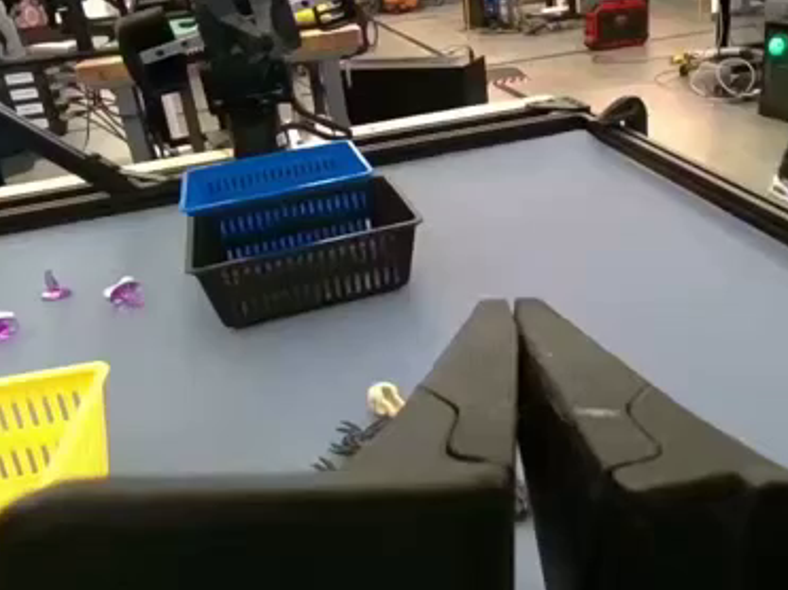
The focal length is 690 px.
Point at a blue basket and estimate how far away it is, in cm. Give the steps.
Position in the image: (245, 181)
Edges: (180, 197), (361, 157)
Apparent span = √((361 - 180)² + (197 - 157)²) = 185 px
Real span ≈ 14.9 cm
Depth = focal length × real span / apparent span = 690 × 14.9 / 185 = 55.6 cm
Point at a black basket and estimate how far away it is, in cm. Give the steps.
Position in the image: (277, 285)
Edges: (195, 276), (415, 228)
Apparent span = √((415 - 195)² + (276 - 228)²) = 225 px
Real span ≈ 14.3 cm
Depth = focal length × real span / apparent span = 690 × 14.3 / 225 = 43.9 cm
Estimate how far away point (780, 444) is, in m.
0.303
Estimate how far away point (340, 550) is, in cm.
3.4
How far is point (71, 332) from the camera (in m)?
0.475
